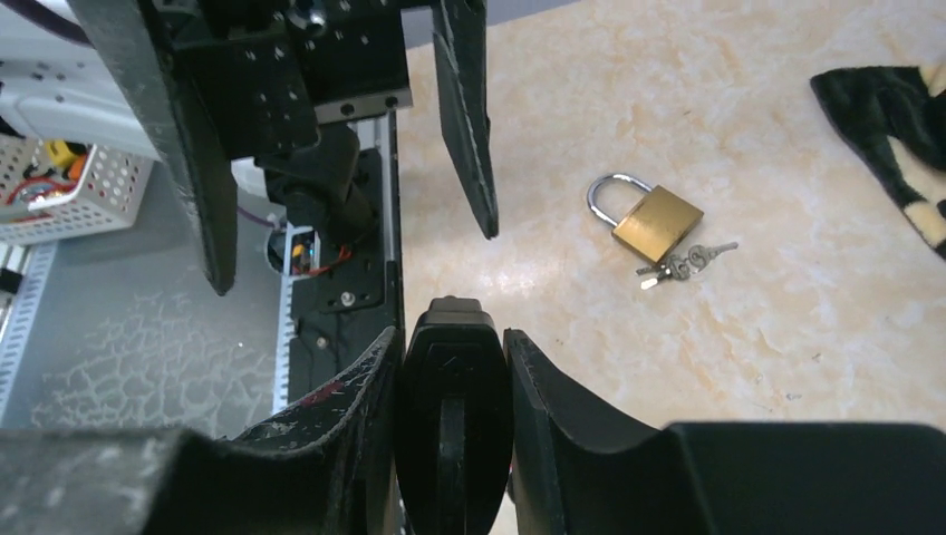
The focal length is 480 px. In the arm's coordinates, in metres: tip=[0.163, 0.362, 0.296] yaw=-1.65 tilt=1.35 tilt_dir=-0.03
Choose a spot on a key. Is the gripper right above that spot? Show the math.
Key: pixel (701, 255)
Spot straight below the gripper: (460, 337)
Error right in the picture ≈ 0.156 m
Error up in the picture ≈ 0.157 m
Picture right, in the arm's axes = (cos(yaw), sin(yaw)) = (cos(-1.65), sin(-1.65)) = (-0.079, -0.997)
Picture up, in the arm's axes = (-sin(yaw), cos(yaw)) = (0.997, -0.079)
Move = error right × picture right + error up × picture up = 0.156 × (-0.079, -0.997) + 0.157 × (0.997, -0.079) = (0.144, -0.168) m
Goal = tip + move = (0.163, 0.362) + (0.144, -0.168) = (0.307, 0.194) m
Length of the move = √(0.144² + (-0.168)²) = 0.221 m
Lined up (within 0.02 m)? 0.221 ≥ 0.02, so no
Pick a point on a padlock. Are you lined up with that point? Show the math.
Padlock: pixel (662, 220)
Spot straight below the gripper: (460, 337)
Error right in the picture ≈ 0.126 m
Error up in the picture ≈ 0.189 m
Picture right, in the arm's axes = (cos(yaw), sin(yaw)) = (cos(-1.65), sin(-1.65)) = (-0.079, -0.997)
Picture up, in the arm's axes = (-sin(yaw), cos(yaw)) = (0.997, -0.079)
Move = error right × picture right + error up × picture up = 0.126 × (-0.079, -0.997) + 0.189 × (0.997, -0.079) = (0.178, -0.141) m
Goal = tip + move = (0.163, 0.362) + (0.178, -0.141) = (0.341, 0.221) m
Length of the move = √(0.178² + (-0.141)²) = 0.227 m
Lined up (within 0.02 m)? 0.227 ≥ 0.02, so no
